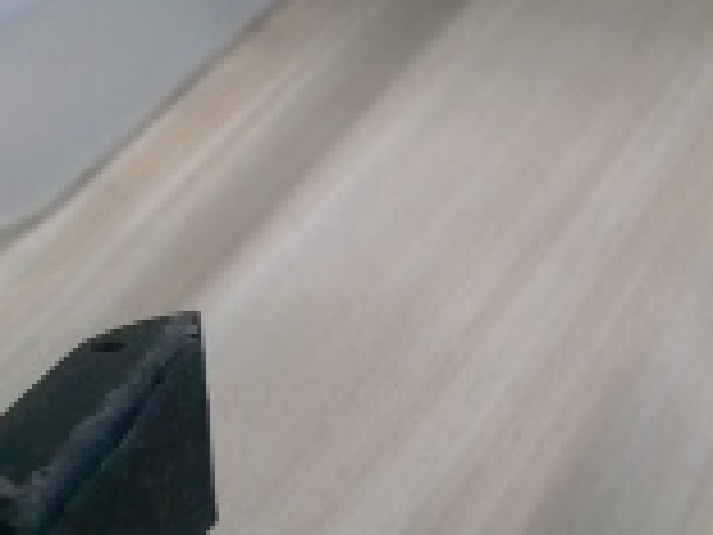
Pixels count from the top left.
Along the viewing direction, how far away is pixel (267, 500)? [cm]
15.1
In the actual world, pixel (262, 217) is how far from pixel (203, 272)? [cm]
1.6
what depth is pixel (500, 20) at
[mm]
219
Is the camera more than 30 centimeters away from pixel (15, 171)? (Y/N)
N
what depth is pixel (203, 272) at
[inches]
6.8
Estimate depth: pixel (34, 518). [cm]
6.2
